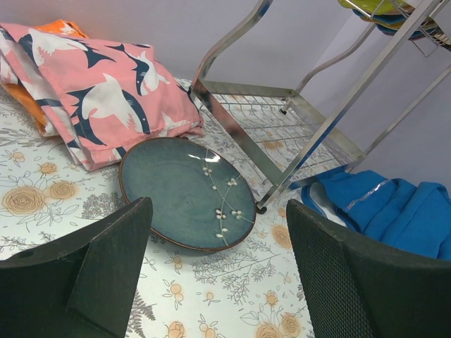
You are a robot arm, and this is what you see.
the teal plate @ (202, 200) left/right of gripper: left
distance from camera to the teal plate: 42.1 cm
